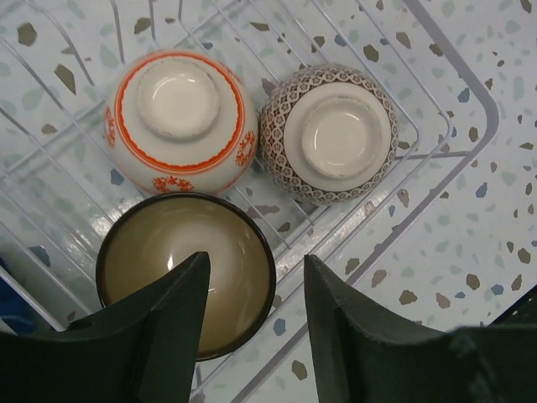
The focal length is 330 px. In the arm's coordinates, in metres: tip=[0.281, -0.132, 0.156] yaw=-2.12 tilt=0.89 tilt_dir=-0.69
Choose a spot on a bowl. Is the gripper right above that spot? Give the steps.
Bowl: pixel (181, 119)
Spot straight below the gripper: (243, 245)
Gap right in the picture ≈ -0.038 m
Gap up in the picture ≈ 0.076 m
Picture right, in the arm's axes = (cos(yaw), sin(yaw)) = (cos(-2.12), sin(-2.12)) = (-0.522, -0.853)
Picture up, in the arm's axes = (-sin(yaw), cos(yaw)) = (0.853, -0.522)
Move = gap right × picture right + gap up × picture up = -0.038 × (-0.522, -0.853) + 0.076 × (0.853, -0.522) = (0.085, -0.007) m
Target = tip + move = (0.281, -0.132) + (0.085, -0.007) = (0.366, -0.139) m
Length of the move = √(0.085² + (-0.007)²) = 0.085 m
Lined up (within 0.02 m)? 0.085 ≥ 0.02, so no
